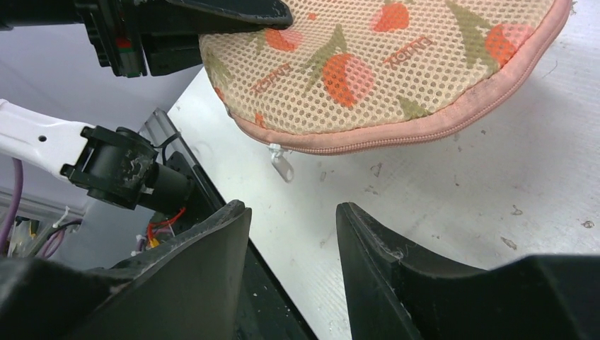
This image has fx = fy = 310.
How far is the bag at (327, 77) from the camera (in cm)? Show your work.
Real span ≈ 13.6 cm
Edges: (209, 77), (527, 77)
Span in pixels = 527 − 209 = 318 px
Depth = focal length × real span / span in pixels = 310 × 13.6 / 318 = 13.3 cm
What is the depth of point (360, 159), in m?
0.31
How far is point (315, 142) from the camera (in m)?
0.12
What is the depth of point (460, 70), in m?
0.11
